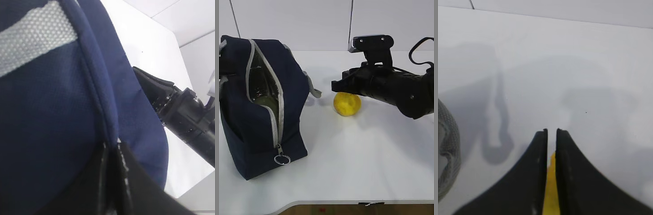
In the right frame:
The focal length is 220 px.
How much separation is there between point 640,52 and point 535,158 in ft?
1.02

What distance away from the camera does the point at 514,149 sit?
257mm

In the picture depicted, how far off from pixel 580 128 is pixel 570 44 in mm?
176

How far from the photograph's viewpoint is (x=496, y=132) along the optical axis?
0.28m

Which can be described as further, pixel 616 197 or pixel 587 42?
pixel 587 42

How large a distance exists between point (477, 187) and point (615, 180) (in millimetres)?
140

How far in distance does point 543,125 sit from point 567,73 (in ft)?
0.33

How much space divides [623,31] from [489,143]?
292 millimetres

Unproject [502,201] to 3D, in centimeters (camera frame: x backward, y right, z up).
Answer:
(-6.2, -1.2, -2.6)

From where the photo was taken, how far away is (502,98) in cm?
31.6

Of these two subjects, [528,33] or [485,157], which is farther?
[528,33]

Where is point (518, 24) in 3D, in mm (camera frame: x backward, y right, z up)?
(-442, -54, 167)

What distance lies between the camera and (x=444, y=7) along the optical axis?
0.55m

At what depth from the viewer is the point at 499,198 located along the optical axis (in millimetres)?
64

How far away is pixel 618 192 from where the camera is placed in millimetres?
67

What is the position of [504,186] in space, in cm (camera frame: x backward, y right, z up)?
(-7.1, -1.3, -2.5)

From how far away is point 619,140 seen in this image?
248 mm

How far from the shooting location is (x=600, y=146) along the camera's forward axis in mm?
246

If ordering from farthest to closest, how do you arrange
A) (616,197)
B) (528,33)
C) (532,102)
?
(528,33)
(532,102)
(616,197)

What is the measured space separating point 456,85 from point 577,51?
0.20m

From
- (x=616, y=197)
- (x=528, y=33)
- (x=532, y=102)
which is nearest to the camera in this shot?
(x=616, y=197)

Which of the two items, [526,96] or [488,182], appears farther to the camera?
[526,96]

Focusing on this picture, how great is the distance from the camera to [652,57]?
328 mm
